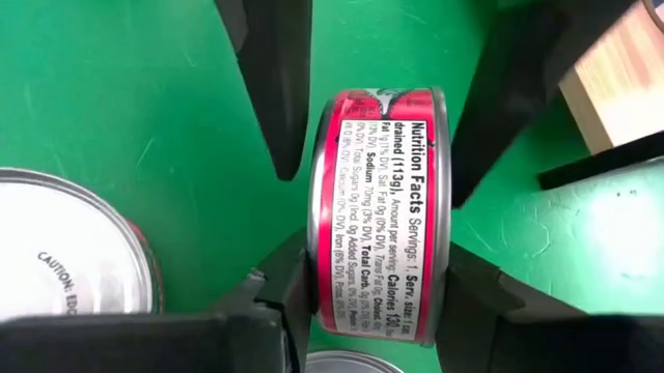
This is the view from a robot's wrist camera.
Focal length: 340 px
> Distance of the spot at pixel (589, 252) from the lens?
20.4 cm
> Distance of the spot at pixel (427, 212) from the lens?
8.2 cm
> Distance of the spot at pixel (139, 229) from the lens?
13.4 cm
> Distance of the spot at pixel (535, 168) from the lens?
21.3 cm
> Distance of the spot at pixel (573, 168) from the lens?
19.5 cm
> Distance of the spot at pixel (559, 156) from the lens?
22.2 cm
